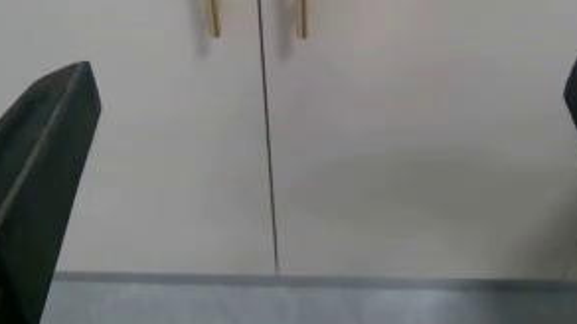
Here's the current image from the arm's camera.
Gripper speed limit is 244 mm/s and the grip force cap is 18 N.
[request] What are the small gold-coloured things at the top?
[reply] They look like the handles of the white doors.
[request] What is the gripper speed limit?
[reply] 244 mm/s
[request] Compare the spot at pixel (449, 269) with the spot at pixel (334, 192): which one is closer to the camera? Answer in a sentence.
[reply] The spot at pixel (334, 192) is nearer the lens.
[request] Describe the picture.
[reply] A pair of white cabinet doors with gold-coloured handles stands above a grey surface, with dark gripper fingers at the edges of the view.
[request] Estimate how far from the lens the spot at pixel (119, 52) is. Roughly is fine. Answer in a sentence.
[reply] It's about 65 cm away.
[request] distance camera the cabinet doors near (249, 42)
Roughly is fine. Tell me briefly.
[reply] 64 cm.
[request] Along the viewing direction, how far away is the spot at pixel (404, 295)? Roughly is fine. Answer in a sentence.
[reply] I'd say 106 cm.
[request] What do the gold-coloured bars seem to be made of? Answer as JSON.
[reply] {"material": "metal"}
